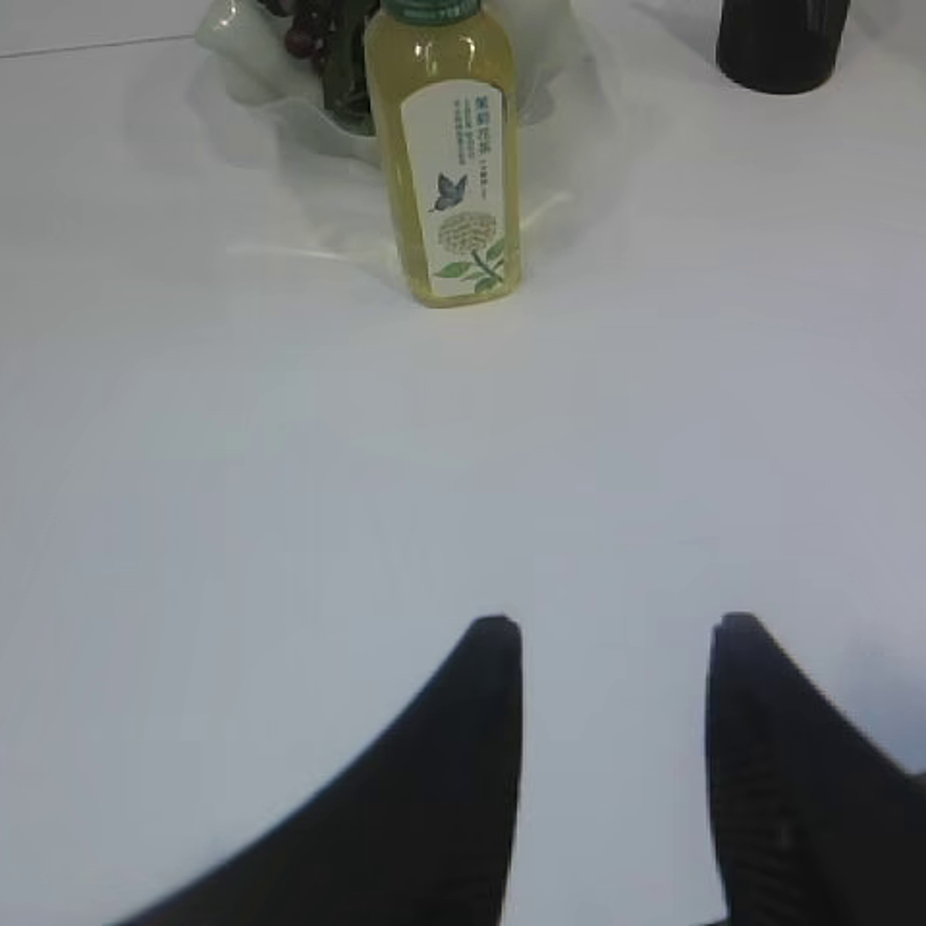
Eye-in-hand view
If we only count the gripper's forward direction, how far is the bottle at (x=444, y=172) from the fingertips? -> 33.7 cm.
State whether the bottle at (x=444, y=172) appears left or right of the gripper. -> Left.
